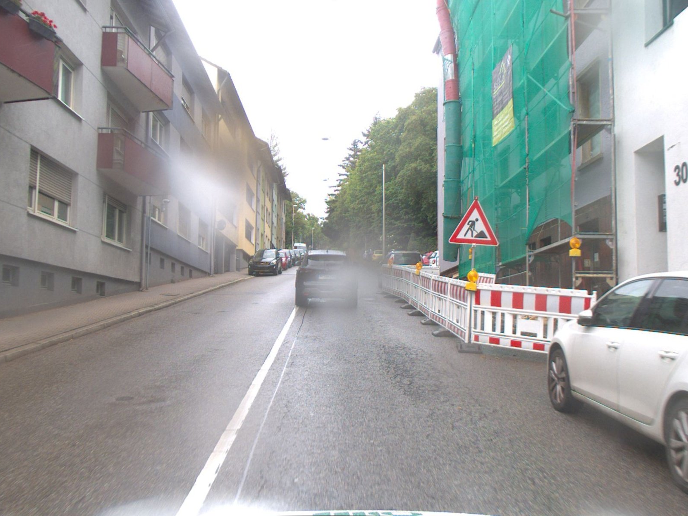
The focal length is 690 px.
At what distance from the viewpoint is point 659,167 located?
12334 millimetres

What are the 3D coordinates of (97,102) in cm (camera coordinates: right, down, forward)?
(-684, -411, 1910)

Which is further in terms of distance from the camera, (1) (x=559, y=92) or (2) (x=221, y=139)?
(2) (x=221, y=139)

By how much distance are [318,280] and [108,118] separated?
7801 mm

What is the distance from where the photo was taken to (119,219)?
21944 millimetres

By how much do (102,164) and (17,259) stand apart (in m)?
5.38

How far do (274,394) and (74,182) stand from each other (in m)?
12.3

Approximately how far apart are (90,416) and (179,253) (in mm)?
24182

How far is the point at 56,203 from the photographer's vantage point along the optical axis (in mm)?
16805

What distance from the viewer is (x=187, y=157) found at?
33.2 metres

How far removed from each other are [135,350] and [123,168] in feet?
31.8

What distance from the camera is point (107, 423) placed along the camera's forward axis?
648 cm

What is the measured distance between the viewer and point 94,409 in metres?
6.88

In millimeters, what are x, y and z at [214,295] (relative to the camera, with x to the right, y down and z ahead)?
(-4631, 1283, 24742)

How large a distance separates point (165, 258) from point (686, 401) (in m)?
25.1

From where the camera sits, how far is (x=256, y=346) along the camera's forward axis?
11631 mm

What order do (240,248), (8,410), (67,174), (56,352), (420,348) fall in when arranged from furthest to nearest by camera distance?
1. (240,248)
2. (67,174)
3. (420,348)
4. (56,352)
5. (8,410)

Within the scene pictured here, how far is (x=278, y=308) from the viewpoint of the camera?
19.3 meters

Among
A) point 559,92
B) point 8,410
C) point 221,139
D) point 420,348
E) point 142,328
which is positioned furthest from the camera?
point 221,139

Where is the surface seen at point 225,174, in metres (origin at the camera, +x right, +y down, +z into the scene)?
(-7.45, -5.00, 43.33)

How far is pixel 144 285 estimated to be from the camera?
23.8m

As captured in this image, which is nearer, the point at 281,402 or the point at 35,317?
the point at 281,402

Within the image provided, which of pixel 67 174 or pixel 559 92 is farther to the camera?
pixel 67 174
